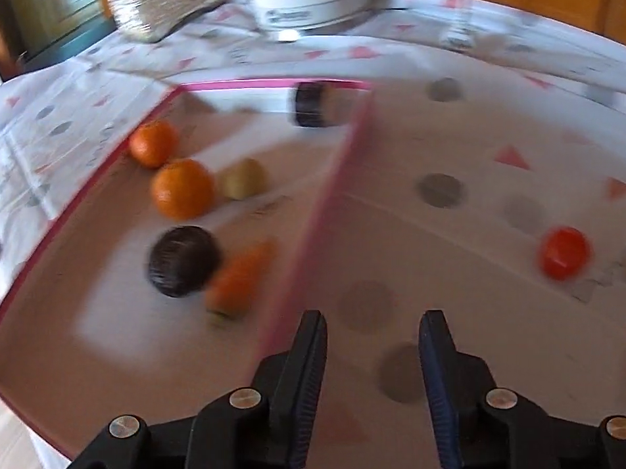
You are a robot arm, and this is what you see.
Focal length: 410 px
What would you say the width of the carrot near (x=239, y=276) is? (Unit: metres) 0.024 m
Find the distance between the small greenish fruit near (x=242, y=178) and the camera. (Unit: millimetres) 242 mm
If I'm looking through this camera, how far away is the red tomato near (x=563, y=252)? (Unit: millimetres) 198 mm
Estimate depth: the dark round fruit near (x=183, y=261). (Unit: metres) 0.195 m
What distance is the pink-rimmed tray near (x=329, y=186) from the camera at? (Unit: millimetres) 220 mm
